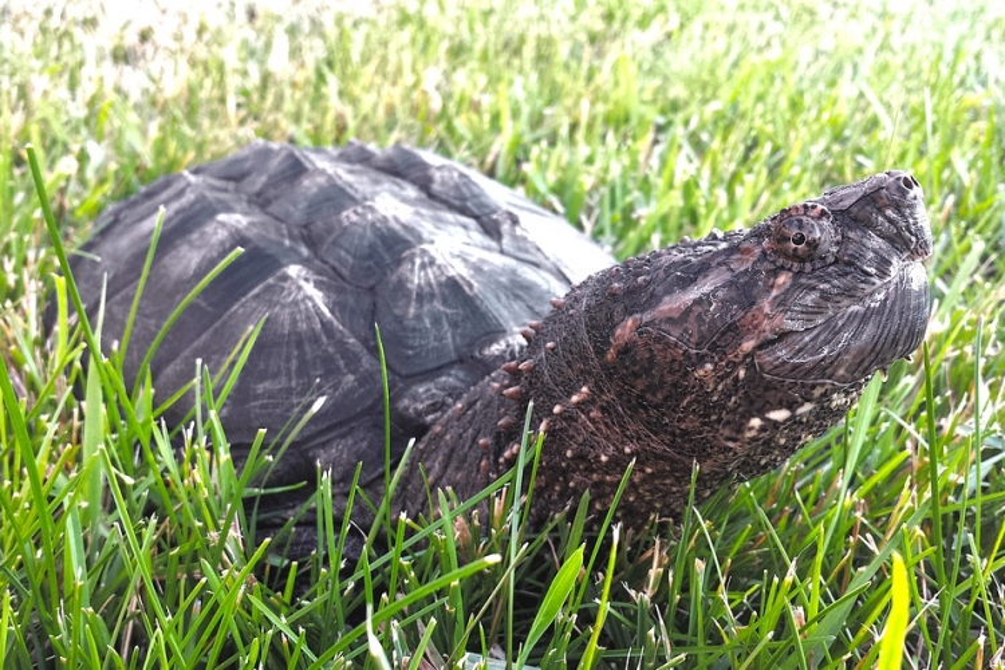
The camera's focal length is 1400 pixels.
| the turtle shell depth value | 57.1 centimeters |
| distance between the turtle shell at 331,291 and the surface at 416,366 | 5.8 centimeters |
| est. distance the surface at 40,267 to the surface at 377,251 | 21.8 centimeters |
